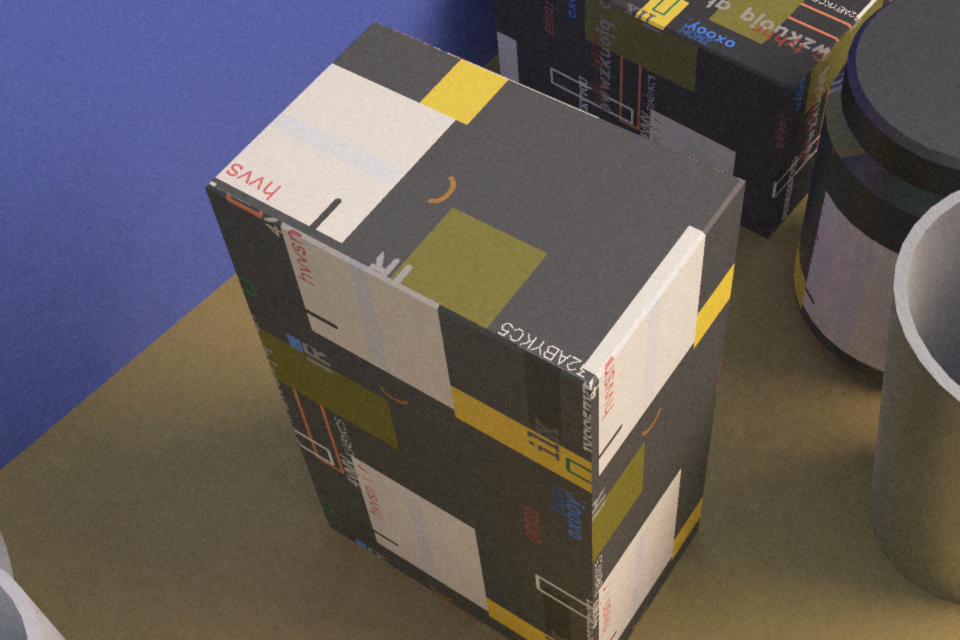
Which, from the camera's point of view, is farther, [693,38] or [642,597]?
[693,38]

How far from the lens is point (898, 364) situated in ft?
1.01

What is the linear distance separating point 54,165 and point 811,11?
23.4cm

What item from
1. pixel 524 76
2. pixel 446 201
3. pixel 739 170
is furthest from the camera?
pixel 524 76

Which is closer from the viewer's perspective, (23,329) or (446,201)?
(446,201)

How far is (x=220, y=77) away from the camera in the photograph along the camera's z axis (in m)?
0.40

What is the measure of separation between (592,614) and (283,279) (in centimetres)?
11.2

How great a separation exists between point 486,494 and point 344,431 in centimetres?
4.6

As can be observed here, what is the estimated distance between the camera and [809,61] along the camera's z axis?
399 mm

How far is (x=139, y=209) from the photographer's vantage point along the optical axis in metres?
0.41

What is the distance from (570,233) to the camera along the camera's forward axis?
0.26 metres

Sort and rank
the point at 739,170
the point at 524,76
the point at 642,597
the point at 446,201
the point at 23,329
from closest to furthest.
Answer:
the point at 446,201 < the point at 642,597 < the point at 23,329 < the point at 739,170 < the point at 524,76

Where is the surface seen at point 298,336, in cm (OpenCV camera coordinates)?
(-4.2, 0.4, 30.2)

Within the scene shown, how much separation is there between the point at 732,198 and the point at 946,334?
12.8cm

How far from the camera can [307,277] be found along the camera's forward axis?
0.903 ft

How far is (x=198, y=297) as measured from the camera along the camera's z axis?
0.45m

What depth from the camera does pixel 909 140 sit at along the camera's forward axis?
1.106ft

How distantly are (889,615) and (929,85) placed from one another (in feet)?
0.48

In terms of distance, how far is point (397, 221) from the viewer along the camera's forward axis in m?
0.26

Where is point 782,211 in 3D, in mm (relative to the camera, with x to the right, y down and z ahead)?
(103, -37, 448)

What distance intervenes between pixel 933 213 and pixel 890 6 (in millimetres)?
79

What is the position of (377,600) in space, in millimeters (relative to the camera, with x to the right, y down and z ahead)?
(-30, 82, 384)

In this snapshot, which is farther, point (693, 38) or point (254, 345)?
point (254, 345)
